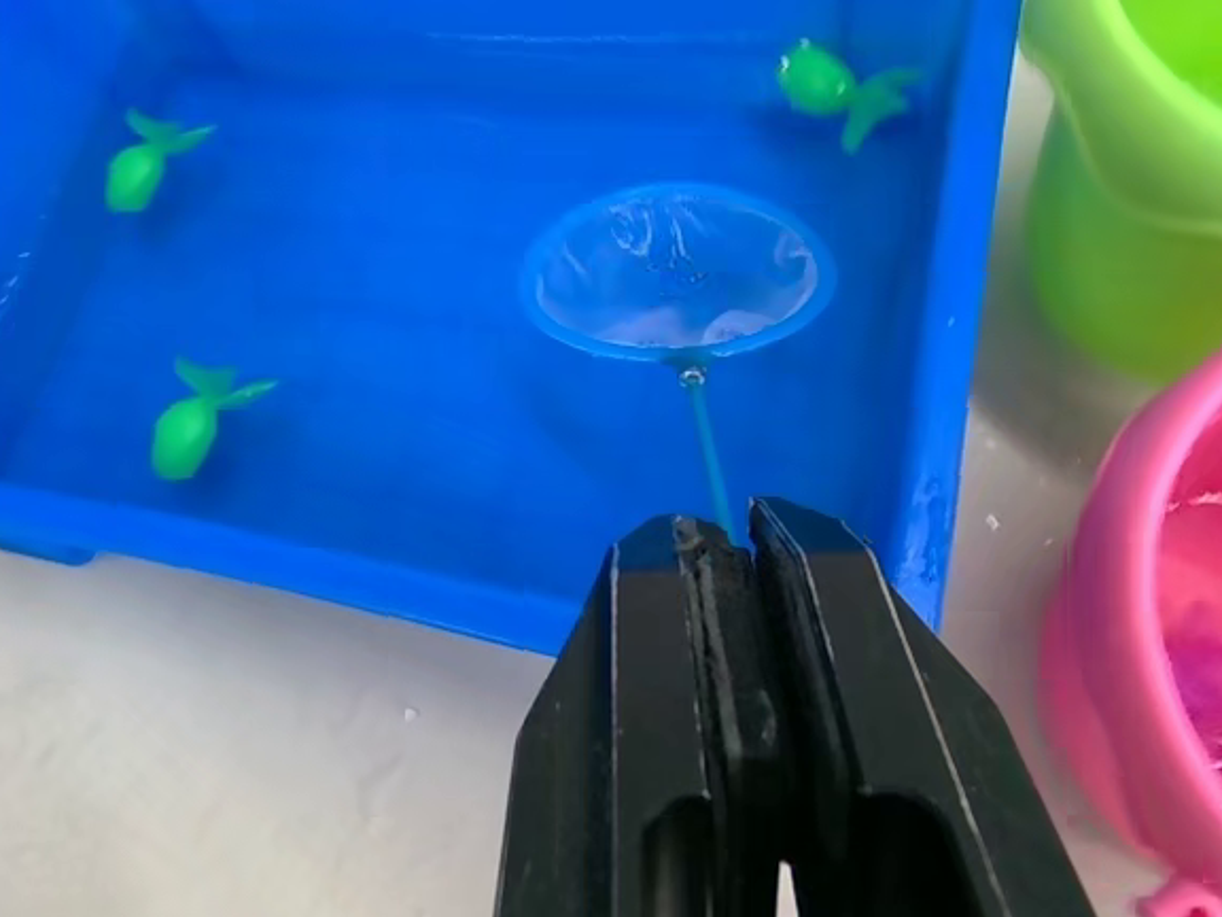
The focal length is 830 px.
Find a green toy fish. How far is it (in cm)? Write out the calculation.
Pixel: (185, 429)
Edges: (192, 477), (227, 370)
Size in pixels = sqrt((227 - 192)^2 + (477 - 370)^2) = 113 px
Real size ≈ 3.3 cm
Distance = focal length * real size / size in pixels = 830 * 3.3 / 113 = 24.2 cm
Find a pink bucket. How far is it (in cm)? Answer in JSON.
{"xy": [1208, 521], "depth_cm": 20.1}
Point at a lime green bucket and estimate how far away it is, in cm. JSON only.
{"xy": [1184, 189], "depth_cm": 14.9}
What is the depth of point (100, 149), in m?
0.270
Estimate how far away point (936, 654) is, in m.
0.065
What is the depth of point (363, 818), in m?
0.220
